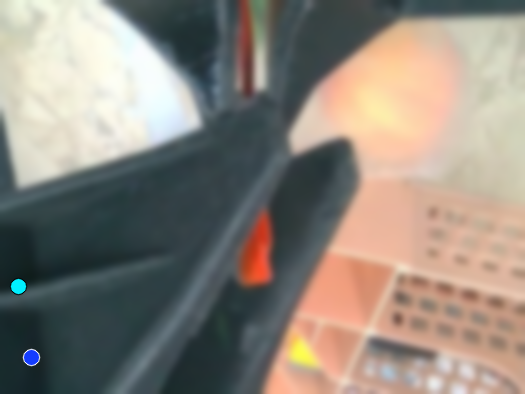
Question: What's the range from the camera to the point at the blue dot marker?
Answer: About 12.9 cm

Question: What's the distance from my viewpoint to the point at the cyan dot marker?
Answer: About 13.2 cm

